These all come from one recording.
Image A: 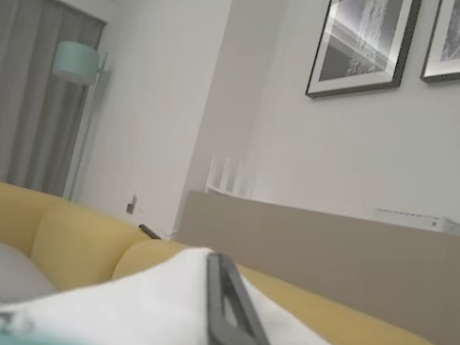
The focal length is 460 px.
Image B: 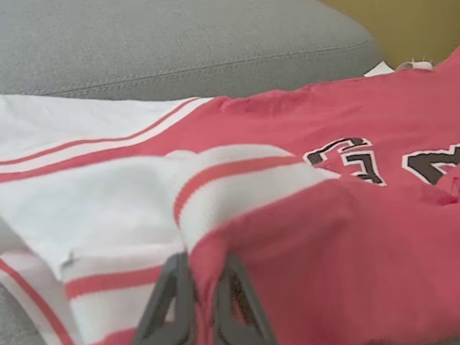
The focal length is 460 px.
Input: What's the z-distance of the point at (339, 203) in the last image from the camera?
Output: About 0.13 metres
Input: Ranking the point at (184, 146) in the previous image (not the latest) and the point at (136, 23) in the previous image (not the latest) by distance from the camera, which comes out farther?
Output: The point at (136, 23) in the previous image (not the latest)
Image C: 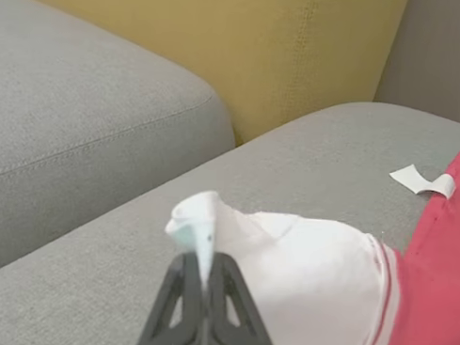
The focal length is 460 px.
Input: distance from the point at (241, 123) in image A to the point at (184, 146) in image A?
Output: About 0.28 metres
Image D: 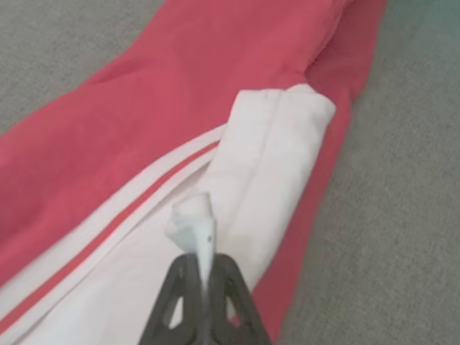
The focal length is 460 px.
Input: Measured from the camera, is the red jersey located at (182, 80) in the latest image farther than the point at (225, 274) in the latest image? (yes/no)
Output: Yes
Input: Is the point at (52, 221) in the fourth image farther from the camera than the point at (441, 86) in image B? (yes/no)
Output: No
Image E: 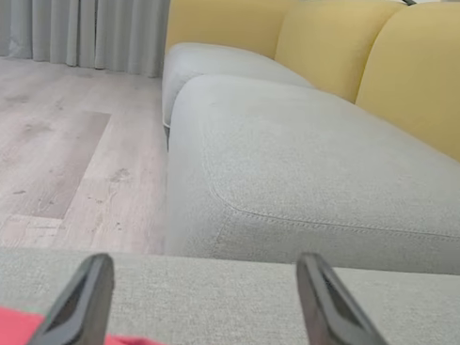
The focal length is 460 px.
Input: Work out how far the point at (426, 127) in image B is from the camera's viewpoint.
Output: About 0.30 metres
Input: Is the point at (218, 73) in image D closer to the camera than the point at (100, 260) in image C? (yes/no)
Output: Yes
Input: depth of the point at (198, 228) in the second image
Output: About 0.10 metres
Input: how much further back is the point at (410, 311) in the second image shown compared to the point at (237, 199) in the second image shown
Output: About 0.04 metres
